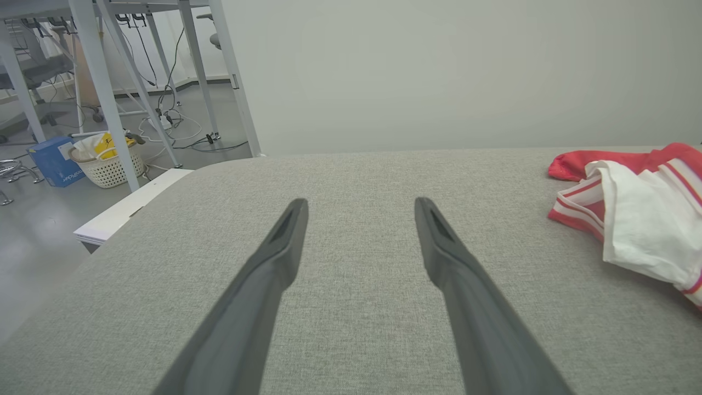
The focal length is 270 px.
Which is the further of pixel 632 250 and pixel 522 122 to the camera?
pixel 522 122

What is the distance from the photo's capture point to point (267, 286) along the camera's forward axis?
0.07 m

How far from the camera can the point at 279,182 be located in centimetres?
37.9

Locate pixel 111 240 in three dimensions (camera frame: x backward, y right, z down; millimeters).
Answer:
(-330, -304, 66)

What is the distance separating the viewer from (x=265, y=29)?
57.5cm

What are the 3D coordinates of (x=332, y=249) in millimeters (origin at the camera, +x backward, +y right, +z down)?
(-261, -18, 59)

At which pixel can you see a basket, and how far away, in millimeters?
(103, 162), 1111 millimeters

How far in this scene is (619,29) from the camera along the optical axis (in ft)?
1.63

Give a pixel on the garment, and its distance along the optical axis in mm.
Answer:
(636, 213), 204 mm

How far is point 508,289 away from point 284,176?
1.010 ft

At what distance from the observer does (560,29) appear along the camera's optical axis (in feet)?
1.68

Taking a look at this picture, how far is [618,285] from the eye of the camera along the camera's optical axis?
0.21m

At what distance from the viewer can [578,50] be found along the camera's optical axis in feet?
1.73

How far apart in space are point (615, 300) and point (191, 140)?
6.036 ft

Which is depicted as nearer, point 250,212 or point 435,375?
point 435,375

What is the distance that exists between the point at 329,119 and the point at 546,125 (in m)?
0.52

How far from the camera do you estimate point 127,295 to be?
240mm

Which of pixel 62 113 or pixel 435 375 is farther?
pixel 62 113
